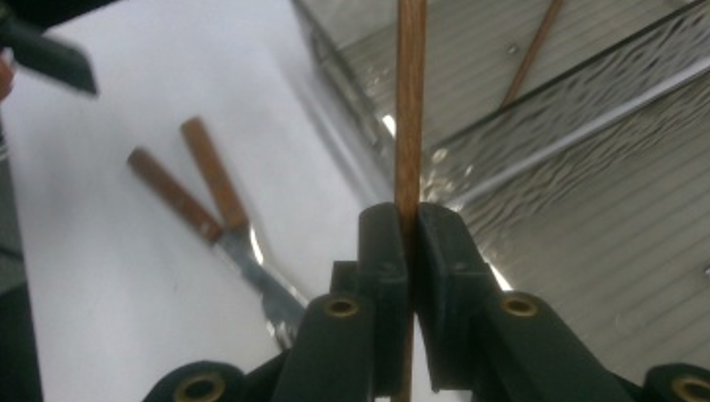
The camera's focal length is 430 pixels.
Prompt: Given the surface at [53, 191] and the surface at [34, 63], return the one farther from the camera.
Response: The surface at [53, 191]

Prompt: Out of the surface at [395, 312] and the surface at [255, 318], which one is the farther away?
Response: The surface at [255, 318]

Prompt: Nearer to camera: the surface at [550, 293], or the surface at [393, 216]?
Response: The surface at [393, 216]

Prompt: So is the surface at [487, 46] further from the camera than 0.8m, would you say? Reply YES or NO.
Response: NO

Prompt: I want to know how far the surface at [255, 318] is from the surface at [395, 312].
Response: 0.195m

